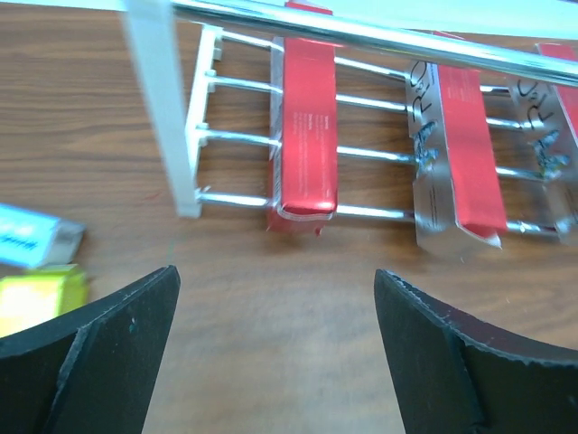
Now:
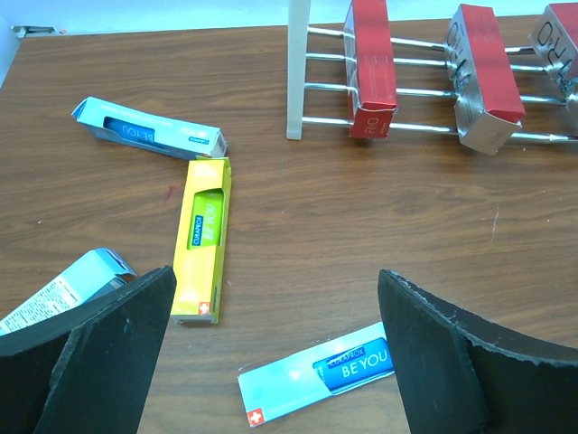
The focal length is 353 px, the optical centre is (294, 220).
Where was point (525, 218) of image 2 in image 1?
hidden
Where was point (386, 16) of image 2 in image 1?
[331, 44]
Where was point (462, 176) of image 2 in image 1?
[415, 279]
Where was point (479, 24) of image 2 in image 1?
[455, 71]
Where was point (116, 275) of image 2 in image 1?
out of view
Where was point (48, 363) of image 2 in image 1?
on the gripper
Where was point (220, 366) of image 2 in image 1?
out of view
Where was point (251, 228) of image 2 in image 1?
hidden
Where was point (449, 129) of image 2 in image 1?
[403, 214]
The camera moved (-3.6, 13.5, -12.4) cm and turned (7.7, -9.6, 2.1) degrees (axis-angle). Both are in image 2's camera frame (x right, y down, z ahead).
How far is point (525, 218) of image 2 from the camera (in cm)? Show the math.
In image 1: hidden, so can't triangulate
Estimated depth ≈ 37.3 cm
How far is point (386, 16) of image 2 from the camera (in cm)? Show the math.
In image 1: (331, 44)
Lens distortion: small
Corrected for the turn = (331, 44) rotated by (-7.7, 9.6, -2.1) degrees = (383, 93)
Parallax in y = 93 - 16 = 77 px
Pixels from centre = 93 - 220 = -127 px
Depth = (focal length × move down - pixels from centre × move ahead) / parallax = (353 × 13.5 - (-127) × (-12.4)) / 77 = (4765.5 - 1574.8) / 77 = 3190.7 / 77 = 41.4 cm
